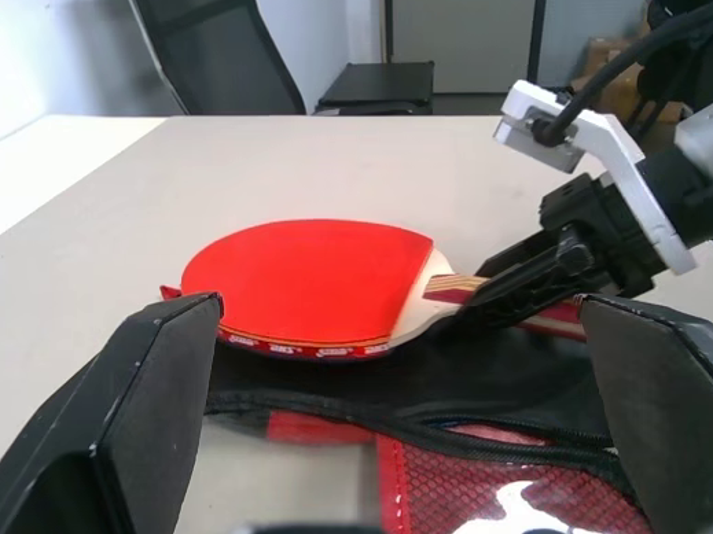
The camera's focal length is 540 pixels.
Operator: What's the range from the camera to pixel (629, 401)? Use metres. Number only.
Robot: 0.085
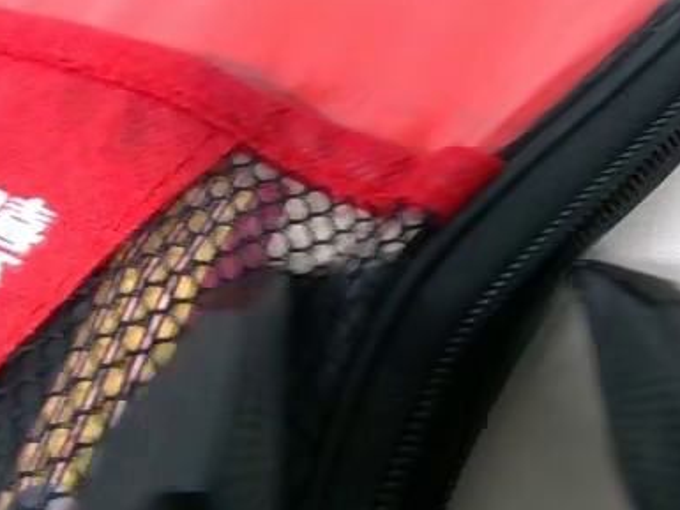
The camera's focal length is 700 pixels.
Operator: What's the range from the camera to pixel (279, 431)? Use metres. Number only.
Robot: 0.082
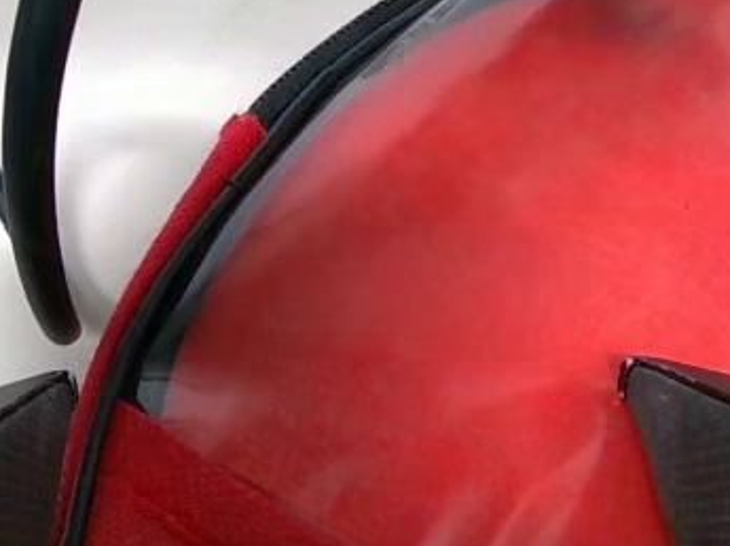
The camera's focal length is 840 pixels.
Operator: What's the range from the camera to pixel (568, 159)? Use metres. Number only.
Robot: 0.125
